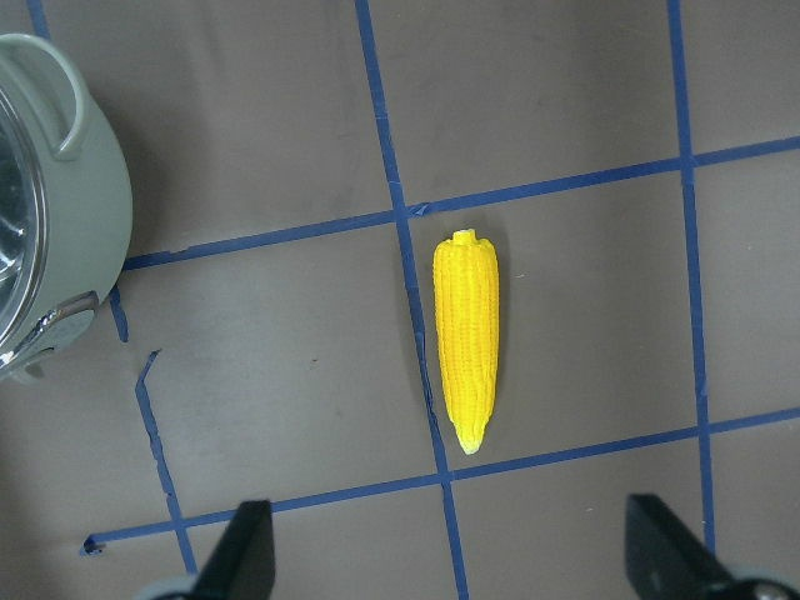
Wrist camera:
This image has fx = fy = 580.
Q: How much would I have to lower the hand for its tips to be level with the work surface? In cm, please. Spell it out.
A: thirty-three centimetres
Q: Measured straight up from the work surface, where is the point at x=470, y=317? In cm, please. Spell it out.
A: four centimetres
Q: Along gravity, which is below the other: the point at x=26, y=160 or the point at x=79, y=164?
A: the point at x=79, y=164
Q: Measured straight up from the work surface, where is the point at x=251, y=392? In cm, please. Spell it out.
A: zero centimetres
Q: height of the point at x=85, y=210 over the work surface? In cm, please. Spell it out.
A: nine centimetres
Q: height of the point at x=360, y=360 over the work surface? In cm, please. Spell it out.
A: zero centimetres
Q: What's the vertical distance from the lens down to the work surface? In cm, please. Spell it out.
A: forty-eight centimetres
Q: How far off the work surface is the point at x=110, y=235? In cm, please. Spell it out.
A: six centimetres
